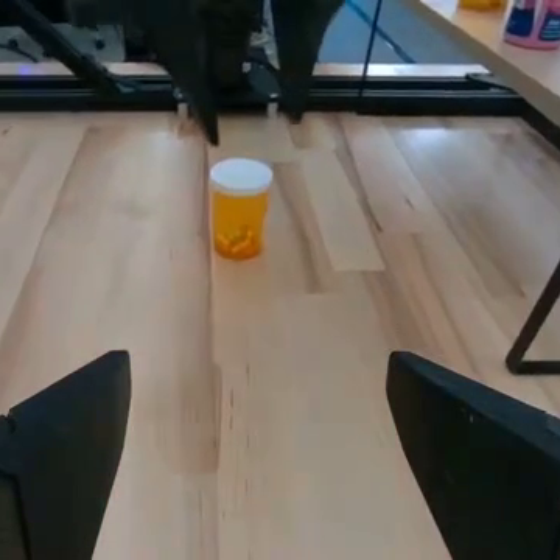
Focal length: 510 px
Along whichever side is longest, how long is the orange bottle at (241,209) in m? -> 0.077 m or so.
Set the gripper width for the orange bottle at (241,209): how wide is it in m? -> The orange bottle at (241,209): about 0.041 m.
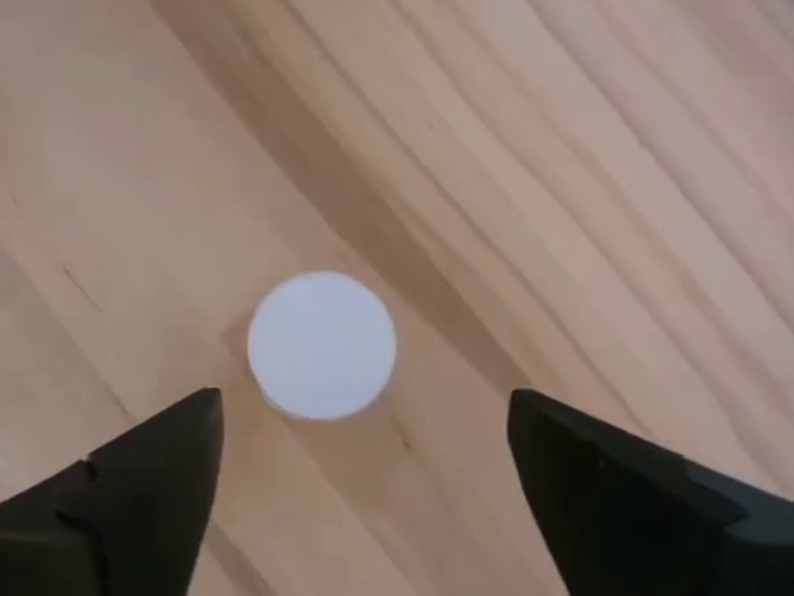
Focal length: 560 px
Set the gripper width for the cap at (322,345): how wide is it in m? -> The cap at (322,345): about 0.045 m.
